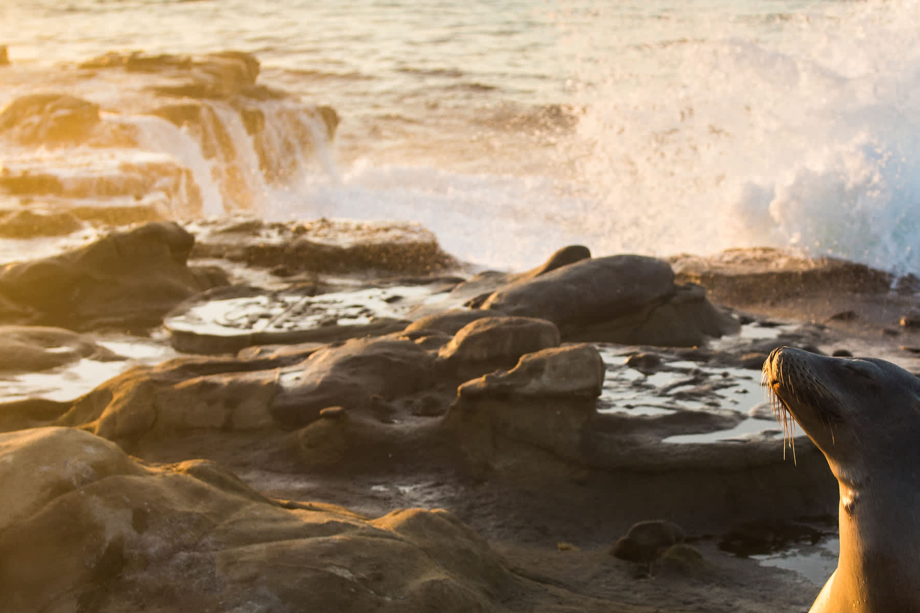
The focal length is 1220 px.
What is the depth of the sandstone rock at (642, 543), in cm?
550.8
